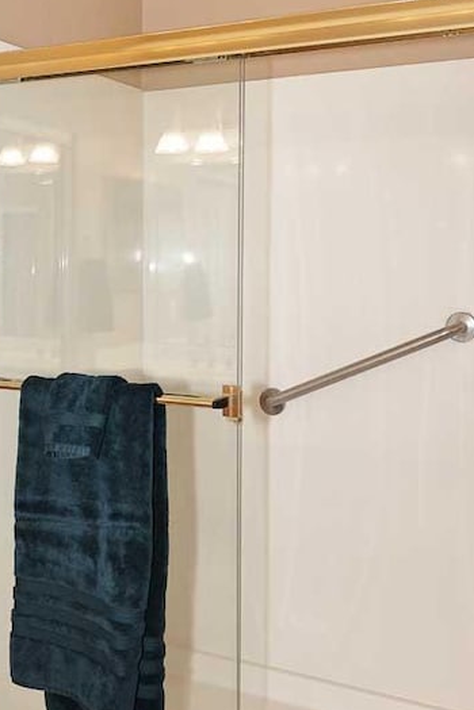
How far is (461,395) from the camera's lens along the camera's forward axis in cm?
255

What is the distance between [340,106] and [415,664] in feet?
5.08

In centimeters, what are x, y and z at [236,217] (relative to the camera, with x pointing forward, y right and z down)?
(191, 0, -29)

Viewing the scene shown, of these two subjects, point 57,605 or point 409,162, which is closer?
point 57,605

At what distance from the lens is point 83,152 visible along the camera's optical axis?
2.01 metres

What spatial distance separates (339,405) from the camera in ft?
8.83

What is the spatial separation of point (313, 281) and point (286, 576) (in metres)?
0.86

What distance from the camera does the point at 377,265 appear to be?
103 inches

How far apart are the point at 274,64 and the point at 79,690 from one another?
1.53 m

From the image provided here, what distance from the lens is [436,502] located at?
261 cm

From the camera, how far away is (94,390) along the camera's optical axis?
1.94 metres

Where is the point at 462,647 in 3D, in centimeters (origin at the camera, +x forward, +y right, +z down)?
(262, 59, 77)

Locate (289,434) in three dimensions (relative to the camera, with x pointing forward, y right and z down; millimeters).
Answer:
(2749, 148, 228)

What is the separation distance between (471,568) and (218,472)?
0.97 meters

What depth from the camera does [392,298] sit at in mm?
2605

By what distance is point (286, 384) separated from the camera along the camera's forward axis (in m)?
2.74

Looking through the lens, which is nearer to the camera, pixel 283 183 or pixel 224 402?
pixel 224 402

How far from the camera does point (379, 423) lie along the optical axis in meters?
2.66

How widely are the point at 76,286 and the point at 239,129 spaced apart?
502 mm

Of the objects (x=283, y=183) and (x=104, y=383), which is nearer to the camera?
(x=104, y=383)

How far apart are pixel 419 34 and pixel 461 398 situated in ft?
3.78
